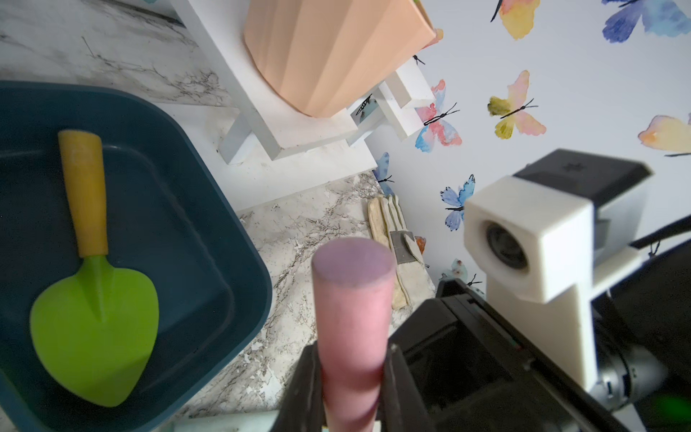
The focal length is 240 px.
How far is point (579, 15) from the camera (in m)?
0.436
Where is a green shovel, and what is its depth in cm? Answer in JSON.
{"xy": [94, 314], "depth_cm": 19.5}
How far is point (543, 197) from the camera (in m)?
0.069
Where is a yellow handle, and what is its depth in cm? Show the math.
Location: (80, 144)
Edge pixels: (78, 130), (96, 254)
Span in pixels = sqrt((96 - 78)^2 + (254 - 130)^2) = 125 px
Actual span: about 9.9 cm
Depth = focal length * actual span / span in pixels = 240 * 9.9 / 125 = 19.0 cm
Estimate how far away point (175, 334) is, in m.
0.230
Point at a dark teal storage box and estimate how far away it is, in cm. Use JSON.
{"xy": [178, 237], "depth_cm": 26.2}
